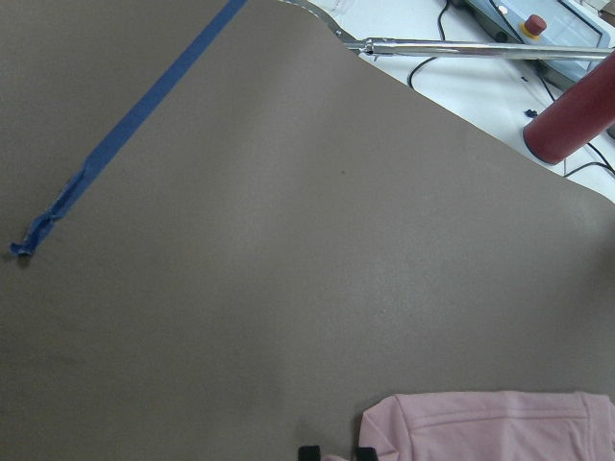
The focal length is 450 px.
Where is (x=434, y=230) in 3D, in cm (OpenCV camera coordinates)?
(8.3, -0.2, 29.4)

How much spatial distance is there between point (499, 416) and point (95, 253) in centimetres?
22.6

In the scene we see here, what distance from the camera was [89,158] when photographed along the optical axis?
0.749 feet

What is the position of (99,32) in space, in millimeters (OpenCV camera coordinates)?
(-126, -122, 270)

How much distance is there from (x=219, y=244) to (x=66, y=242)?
0.231 ft

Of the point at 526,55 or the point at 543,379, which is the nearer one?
the point at 543,379

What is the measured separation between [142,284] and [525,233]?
264 mm

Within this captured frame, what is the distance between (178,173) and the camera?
24.3 centimetres

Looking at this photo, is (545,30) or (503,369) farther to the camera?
(545,30)

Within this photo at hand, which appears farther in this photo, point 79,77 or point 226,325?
point 79,77

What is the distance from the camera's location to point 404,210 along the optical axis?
29.3 centimetres

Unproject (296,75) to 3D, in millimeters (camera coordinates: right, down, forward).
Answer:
(-8, -111, 315)

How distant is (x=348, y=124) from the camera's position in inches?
12.25

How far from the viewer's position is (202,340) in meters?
0.207

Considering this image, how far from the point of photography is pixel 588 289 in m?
0.323

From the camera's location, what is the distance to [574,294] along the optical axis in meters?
0.315

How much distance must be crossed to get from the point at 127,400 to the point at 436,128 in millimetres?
281

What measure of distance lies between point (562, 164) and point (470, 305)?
15.98 inches

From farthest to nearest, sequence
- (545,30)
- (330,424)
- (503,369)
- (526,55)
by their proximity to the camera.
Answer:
(545,30)
(526,55)
(503,369)
(330,424)

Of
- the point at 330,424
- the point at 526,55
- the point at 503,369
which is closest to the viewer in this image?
the point at 330,424

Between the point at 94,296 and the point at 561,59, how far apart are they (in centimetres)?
65.1

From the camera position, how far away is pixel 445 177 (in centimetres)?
32.3

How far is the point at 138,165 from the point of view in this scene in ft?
0.777
